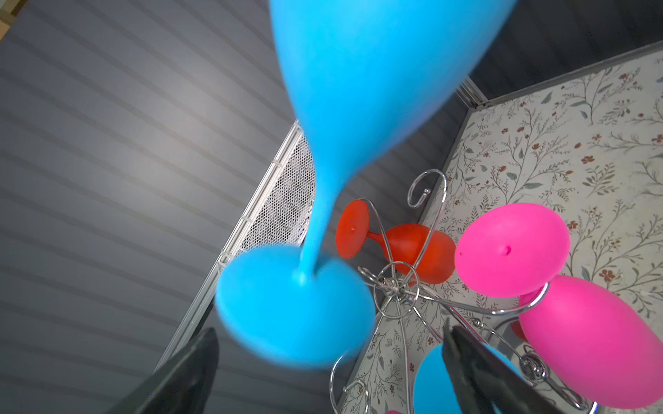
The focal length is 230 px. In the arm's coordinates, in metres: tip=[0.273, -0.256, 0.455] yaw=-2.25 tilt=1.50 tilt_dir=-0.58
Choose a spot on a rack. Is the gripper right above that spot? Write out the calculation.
Rack: pixel (397, 289)
Going straight down, the gripper lands at: (331, 338)
Error right in the picture ≈ -0.043 m, ignoring height (the point only appears right of the landing spot because of the viewpoint)
Error up in the picture ≈ 0.103 m
Picture right, in the arm's axes = (cos(yaw), sin(yaw)) = (cos(-2.25), sin(-2.25)) = (-0.628, -0.778)
Picture up, in the arm's axes = (-sin(yaw), cos(yaw)) = (0.778, -0.628)
Move = error right × picture right + error up × picture up = -0.043 × (-0.628, -0.778) + 0.103 × (0.778, -0.628) = (0.107, -0.031) m
New position = tip + move = (0.273, -0.256) + (0.107, -0.031) = (0.380, -0.287) m
Distance to move = √(0.107² + (-0.031)²) = 0.111 m
Lined up (within 0.02 m)? 0.111 ≥ 0.02, so no
